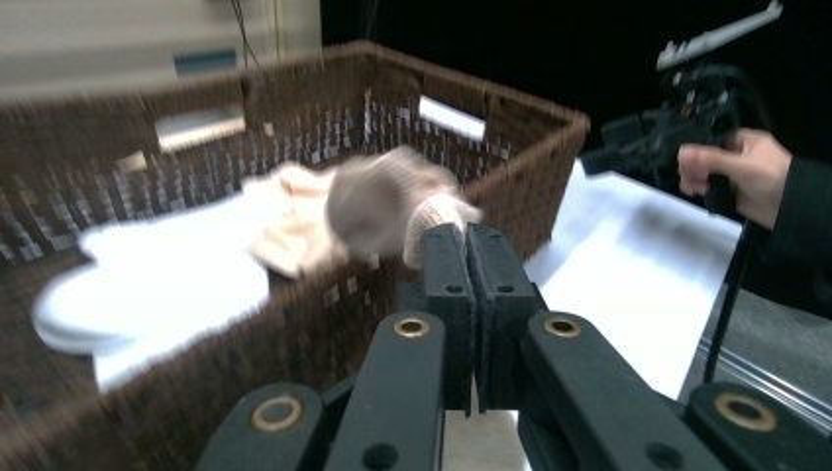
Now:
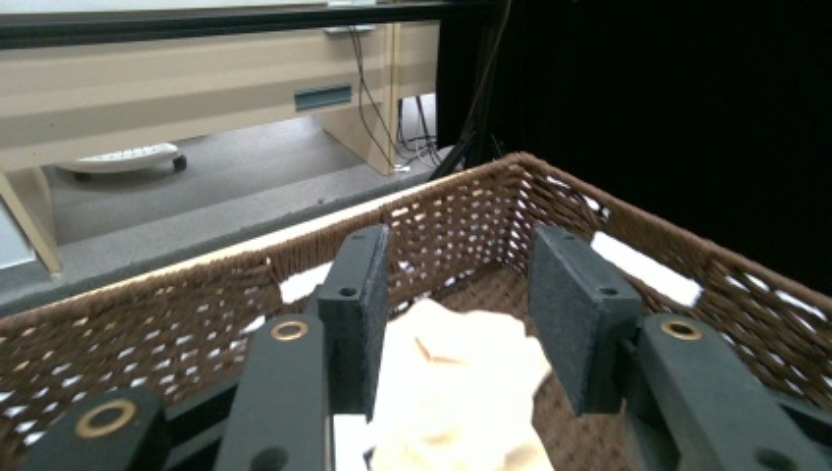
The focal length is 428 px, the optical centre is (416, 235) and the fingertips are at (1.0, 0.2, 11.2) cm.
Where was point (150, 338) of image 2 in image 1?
[37, 156]
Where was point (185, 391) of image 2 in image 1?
[75, 214]
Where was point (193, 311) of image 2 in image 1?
[76, 137]
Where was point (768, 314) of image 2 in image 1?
[525, 126]
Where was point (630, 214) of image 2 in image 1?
[438, 74]
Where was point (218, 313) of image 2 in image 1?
[100, 143]
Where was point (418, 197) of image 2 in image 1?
[274, 70]
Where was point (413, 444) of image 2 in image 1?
[273, 230]
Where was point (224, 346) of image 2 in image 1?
[107, 173]
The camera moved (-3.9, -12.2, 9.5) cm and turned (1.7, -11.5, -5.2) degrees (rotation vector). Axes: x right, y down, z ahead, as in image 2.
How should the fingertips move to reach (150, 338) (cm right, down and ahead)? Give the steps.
Same point in image 1: (37, 156)
Lens distortion: small
Corrected for the turn = (37, 156) rotated by (-1.7, 11.5, 5.2) degrees = (177, 153)
Shift in y = 153 - 338 = -185 px
Pixels from centre = 153 - 235 = -82 px
Depth = (focal length * move down - pixels from centre * move ahead) / shift = (428 * (-12.2) - (-82) * 9.5) / (-185) = (-5221.6 - (-779)) / (-185) = -4442.6 / (-185) = 24.0 cm
Right of the camera ~ -15.1 cm
Down from the camera ~ 5.8 cm
From the fingertips = (right, down, depth) - fingertips = (-15.1, 5.8, 24.0) - (1.0, 0.2, 11.2) = (-16.1, 5.6, 12.8) cm
If I closed now, would that point be between the fingertips? no
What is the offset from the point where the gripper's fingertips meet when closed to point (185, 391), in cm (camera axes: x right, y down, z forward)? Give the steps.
Same point in image 1: (75, 214)
Lens distortion: small
Corrected for the turn = (75, 214) rotated by (-1.7, 11.5, 5.2) degrees = (200, 205)
Shift in y = 205 - 391 = -186 px
Pixels from centre = 205 - 235 = -30 px
Depth = (focal length * move down - pixels from centre * move ahead) / shift = (428 * (-12.2) - (-30) * 9.5) / (-186) = (-5221.6 - (-285)) / (-186) = -4936.6 / (-186) = 26.5 cm
Right of the camera ~ -14.4 cm
Down from the camera ~ 9.8 cm
From the fingertips = (right, down, depth) - fingertips = (-14.4, 9.8, 26.5) - (1.0, 0.2, 11.2) = (-15.4, 9.6, 15.3) cm
If I closed now, would that point be between the fingertips? no
